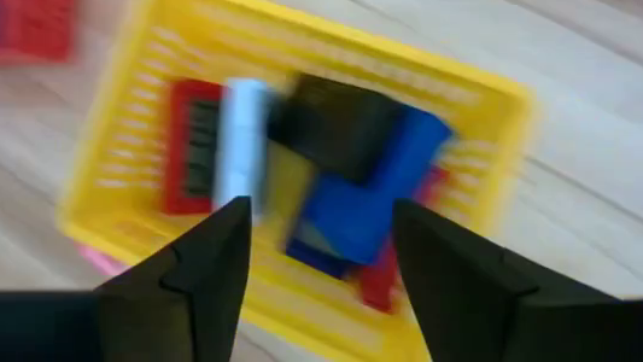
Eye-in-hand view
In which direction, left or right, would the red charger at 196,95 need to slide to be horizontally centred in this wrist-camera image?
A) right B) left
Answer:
A
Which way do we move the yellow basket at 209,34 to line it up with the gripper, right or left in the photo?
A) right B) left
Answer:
A
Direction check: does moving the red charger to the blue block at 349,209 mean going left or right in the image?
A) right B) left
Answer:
A
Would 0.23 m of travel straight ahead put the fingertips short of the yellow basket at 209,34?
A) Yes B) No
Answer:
B
